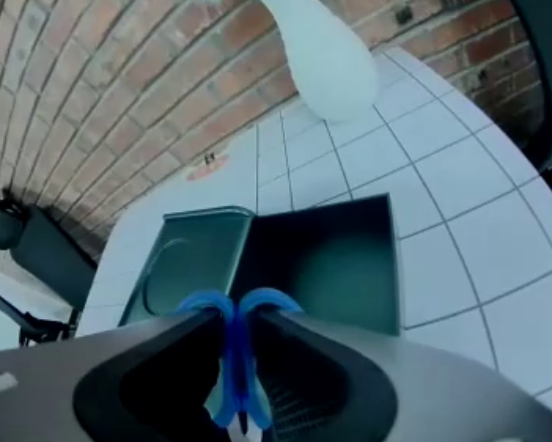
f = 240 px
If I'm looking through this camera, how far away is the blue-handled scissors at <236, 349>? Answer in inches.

Around 4.3 inches.

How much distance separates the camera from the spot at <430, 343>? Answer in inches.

Depth: 5.7 inches.

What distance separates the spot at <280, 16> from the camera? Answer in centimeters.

The camera is 20.1 centimeters from the spot at <280, 16>.

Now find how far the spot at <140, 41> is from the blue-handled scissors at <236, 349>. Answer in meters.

About 0.441 meters, straight-line.

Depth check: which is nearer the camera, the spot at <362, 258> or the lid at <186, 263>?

The spot at <362, 258>, by the look of it.

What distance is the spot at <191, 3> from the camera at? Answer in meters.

I'd say 0.248 meters.

